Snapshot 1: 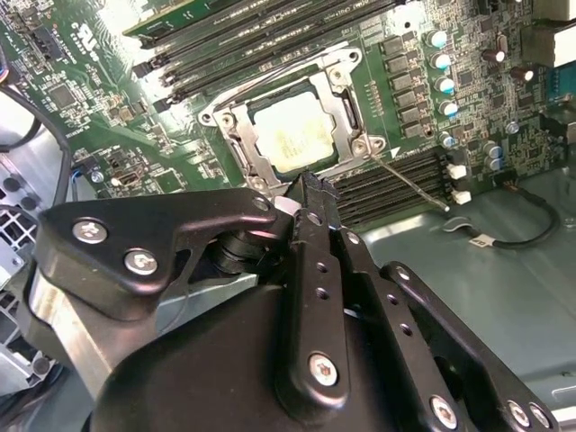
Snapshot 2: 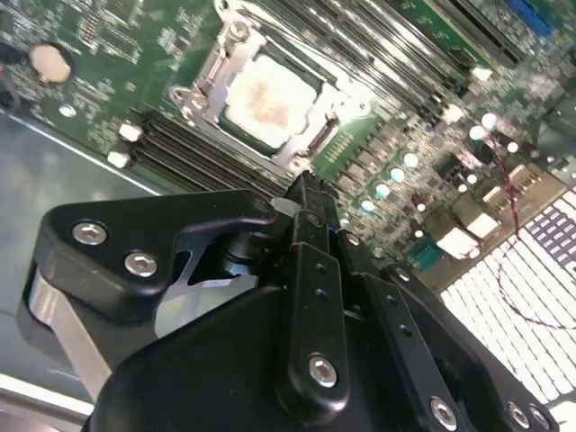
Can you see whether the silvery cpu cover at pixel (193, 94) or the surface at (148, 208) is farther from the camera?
the silvery cpu cover at pixel (193, 94)
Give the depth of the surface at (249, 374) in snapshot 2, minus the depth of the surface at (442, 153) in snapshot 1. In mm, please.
-162 millimeters
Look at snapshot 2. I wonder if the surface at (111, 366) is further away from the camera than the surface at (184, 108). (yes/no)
no
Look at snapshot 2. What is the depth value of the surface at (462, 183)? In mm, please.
229 millimeters
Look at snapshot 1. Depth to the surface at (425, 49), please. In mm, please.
199 millimeters
